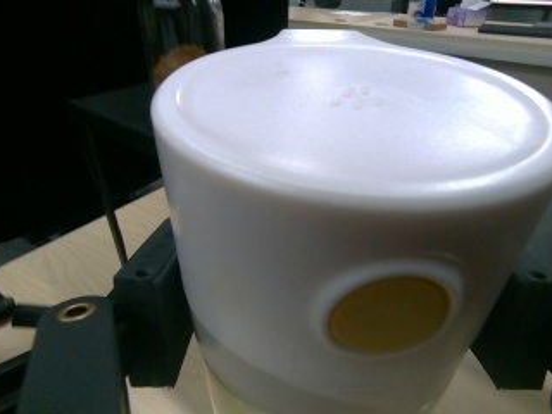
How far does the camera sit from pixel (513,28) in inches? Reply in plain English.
The z-distance from the camera to pixel (513,28) is 56.8 inches.

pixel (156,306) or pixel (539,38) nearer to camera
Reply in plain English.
Comparing pixel (156,306) and pixel (539,38), the smaller distance from the camera belongs to pixel (156,306).

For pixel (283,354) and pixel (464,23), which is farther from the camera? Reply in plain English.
Measured from the camera, the farther of pixel (283,354) and pixel (464,23) is pixel (464,23).

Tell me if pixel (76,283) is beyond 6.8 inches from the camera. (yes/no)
Yes

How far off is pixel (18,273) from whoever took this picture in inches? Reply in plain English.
Relative to the camera, pixel (18,273) sits at a depth of 15.6 inches.

